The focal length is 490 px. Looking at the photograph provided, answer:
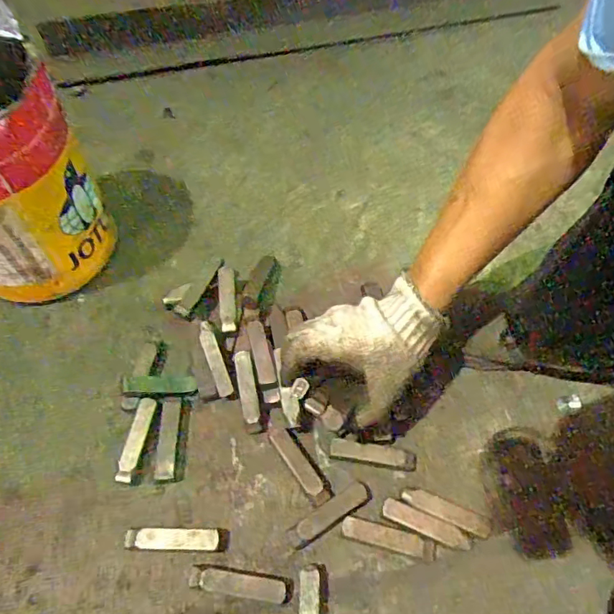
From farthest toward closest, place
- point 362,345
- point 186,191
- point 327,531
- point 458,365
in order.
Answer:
point 186,191, point 458,365, point 327,531, point 362,345

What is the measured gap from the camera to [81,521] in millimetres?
476

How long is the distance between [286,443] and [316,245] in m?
0.27

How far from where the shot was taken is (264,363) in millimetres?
525

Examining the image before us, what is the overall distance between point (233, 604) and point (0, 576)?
0.22 meters

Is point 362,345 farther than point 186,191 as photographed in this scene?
No

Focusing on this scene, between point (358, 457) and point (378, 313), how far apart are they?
0.16m

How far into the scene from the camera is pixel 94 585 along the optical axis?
0.44m

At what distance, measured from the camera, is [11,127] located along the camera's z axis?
0.43 meters

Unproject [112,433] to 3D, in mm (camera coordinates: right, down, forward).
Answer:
(-201, 131, 512)

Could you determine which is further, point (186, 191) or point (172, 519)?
point (186, 191)

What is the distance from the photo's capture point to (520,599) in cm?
45.0

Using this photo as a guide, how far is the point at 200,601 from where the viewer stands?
44.2cm

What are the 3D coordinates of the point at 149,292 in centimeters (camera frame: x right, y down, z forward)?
(-19.1, -1.7, 59.8)

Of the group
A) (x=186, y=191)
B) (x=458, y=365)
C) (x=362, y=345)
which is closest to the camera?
(x=362, y=345)

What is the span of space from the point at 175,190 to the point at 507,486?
0.53 metres

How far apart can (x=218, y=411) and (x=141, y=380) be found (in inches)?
3.42

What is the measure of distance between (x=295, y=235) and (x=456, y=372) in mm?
272

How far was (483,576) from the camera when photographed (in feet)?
1.51

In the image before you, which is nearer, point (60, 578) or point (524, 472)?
point (60, 578)

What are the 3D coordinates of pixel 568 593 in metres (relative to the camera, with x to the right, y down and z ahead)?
(0.238, 0.261, 0.450)

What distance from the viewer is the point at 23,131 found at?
44.1cm

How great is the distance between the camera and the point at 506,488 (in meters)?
0.50
